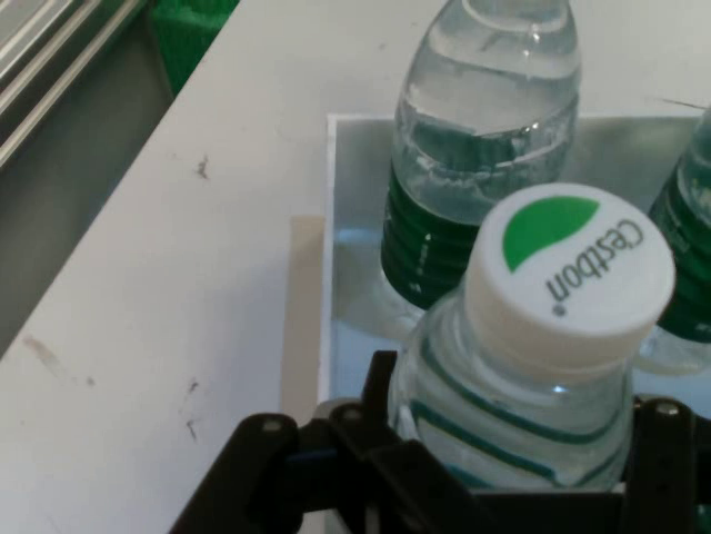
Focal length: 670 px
<question>Depth order question: does the spot at column 119, row 88 come after the spot at column 694, row 180 going away from the camera? Return a boolean.</question>
<answer>True</answer>
<question>Out of the spot at column 678, row 340 and the spot at column 499, row 128, which one is the farther away?</question>
<answer>spot at column 678, row 340</answer>
<question>Taking depth into account, what's the distance between the spot at column 119, row 88 and the spot at column 512, row 26 in inches? Just the number.</question>
<answer>22.8</answer>
<question>Tell me how far into the scene the spot at column 379, row 158 sits, measured from the camera. Measure in inches. Just the number.</question>
<answer>12.1</answer>
<question>Find the depth of the spot at column 428, row 99. Measure in inches. Just the number.</question>
<answer>8.3</answer>
